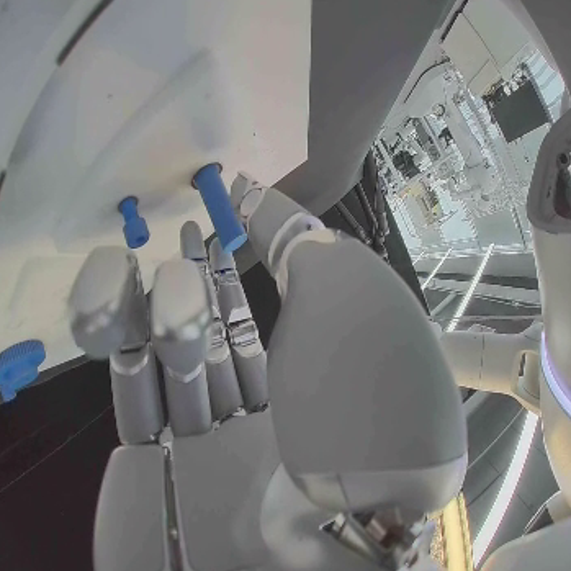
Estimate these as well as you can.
Operator: Which is further into the scene, the small blue peg at (133,220) or the spot at pixel (467,188)? Use a full sentence.
Robot: Ranking the small blue peg at (133,220) and the spot at pixel (467,188) by depth, the farther comes out as the spot at pixel (467,188).
Operator: Is the distance from the camera to the spot at pixel (432,213) smaller than the distance from the camera to the spot at pixel (161,82)? Write 1 for yes and 0 for no.
Robot: 0
Operator: Can you tell how far the spot at pixel (439,185) is from the camera? Use a full sentence.
Robot: In camera coordinates, the spot at pixel (439,185) has a depth of 254.6 cm.
Operator: closest to cam between the spot at pixel (341,138) and the spot at pixel (157,74)? Use a full sentence.
Robot: Of the spot at pixel (341,138) and the spot at pixel (157,74), nearest the camera position is the spot at pixel (157,74).
Operator: Please give distance of the small blue peg at (133,220) from the spot at pixel (467,188). Use a full sentence.
Robot: The real-world distance between the small blue peg at (133,220) and the spot at pixel (467,188) is approximately 333.5 cm.
Operator: Give the depth of the spot at pixel (187,79) relative to the camera. Use a full sentence.
Robot: The camera sees the spot at pixel (187,79) at a depth of 7.0 cm.
Operator: I'd like to know the distance between the spot at pixel (187,79) and the spot at pixel (432,213). Use a full sentence.
Robot: The spot at pixel (432,213) lies at a distance from the spot at pixel (187,79) of about 336.9 cm.
Operator: Measure the straight-line distance from the spot at pixel (341,138) to the spot at pixel (439,185). Use a full sentence.
Robot: Measured in 3D, the distance from the spot at pixel (341,138) to the spot at pixel (439,185) is 327.2 cm.
